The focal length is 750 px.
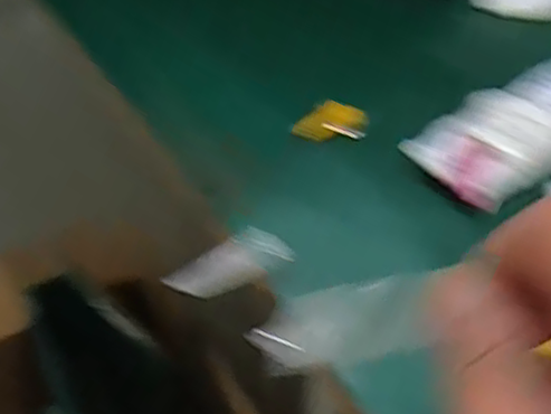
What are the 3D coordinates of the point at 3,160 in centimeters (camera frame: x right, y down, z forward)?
(-60.4, -10.3, 162.5)

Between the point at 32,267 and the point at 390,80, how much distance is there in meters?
1.029

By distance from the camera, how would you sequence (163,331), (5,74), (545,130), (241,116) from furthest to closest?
1. (5,74)
2. (163,331)
3. (241,116)
4. (545,130)

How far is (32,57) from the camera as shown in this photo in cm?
160.4

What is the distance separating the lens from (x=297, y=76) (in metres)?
0.662

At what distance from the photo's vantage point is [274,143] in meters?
0.635

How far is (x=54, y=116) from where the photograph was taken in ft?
5.410

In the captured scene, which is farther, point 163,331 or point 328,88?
point 163,331

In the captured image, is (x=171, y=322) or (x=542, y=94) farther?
(x=171, y=322)

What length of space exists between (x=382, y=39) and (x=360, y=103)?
6.1cm

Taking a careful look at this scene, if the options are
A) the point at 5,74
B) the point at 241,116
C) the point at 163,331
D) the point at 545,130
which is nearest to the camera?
the point at 545,130

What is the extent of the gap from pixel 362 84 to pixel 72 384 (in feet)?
1.730

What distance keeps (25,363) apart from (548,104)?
0.796 meters

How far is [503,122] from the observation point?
0.454m

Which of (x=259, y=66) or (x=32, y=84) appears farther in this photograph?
(x=32, y=84)

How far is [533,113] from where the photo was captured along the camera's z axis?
18.10 inches

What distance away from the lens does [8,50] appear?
156.6 centimetres

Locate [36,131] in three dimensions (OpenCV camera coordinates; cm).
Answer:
(-53.8, -16.9, 164.7)

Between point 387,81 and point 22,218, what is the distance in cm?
120.6

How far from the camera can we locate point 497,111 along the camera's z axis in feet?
1.507

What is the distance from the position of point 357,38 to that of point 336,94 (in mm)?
56

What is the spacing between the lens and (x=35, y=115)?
1.631 m

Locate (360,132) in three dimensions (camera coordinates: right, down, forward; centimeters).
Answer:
(5.5, -4.9, 49.6)
